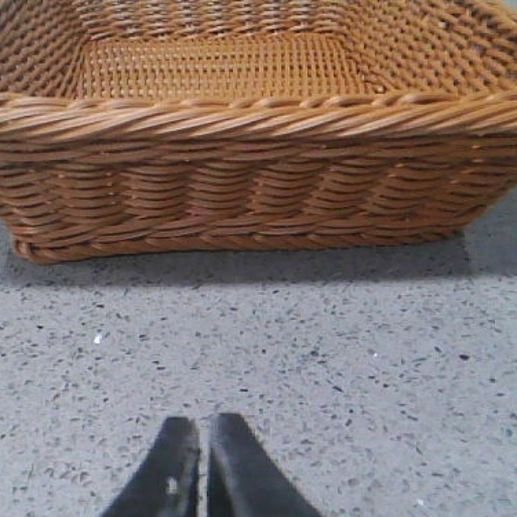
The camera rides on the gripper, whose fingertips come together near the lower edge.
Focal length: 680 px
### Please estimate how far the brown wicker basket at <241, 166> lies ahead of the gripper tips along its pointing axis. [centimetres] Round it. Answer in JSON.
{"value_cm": 12}

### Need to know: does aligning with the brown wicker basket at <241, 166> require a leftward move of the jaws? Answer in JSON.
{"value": false}

